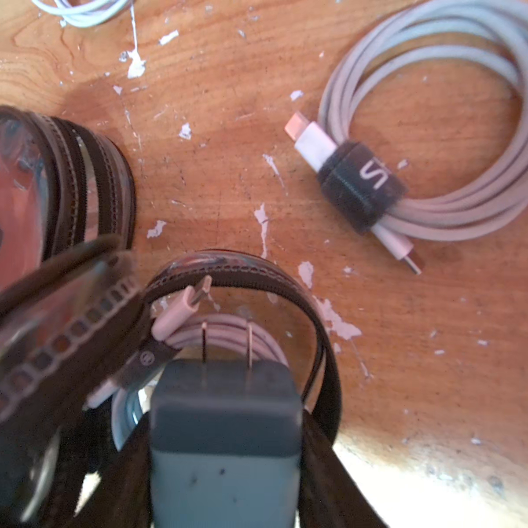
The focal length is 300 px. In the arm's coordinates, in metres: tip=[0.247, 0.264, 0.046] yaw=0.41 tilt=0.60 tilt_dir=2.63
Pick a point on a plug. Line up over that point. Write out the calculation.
Plug: pixel (225, 411)
Where the gripper would land: (228, 425)
Offset right in the image: about 0.008 m
Offset up in the image: about 0.016 m
Image right, in the arm's axes = (cos(yaw), sin(yaw)) = (cos(0.41), sin(0.41)) = (0.917, 0.399)
Image up, in the arm's axes = (-sin(yaw), cos(yaw)) = (-0.399, 0.917)
Move = offset right * image right + offset up * image up = 0.008 * (0.917, 0.399) + 0.016 * (-0.399, 0.917) = (0.001, 0.018) m
New position = tip + move = (0.247, 0.264) + (0.001, 0.018) = (0.248, 0.282) m
Distance to move = sqrt(0.001^2 + 0.018^2) = 0.018 m
Lined up to begin with (within 0.02 m)? 0.018 < 0.02, so yes
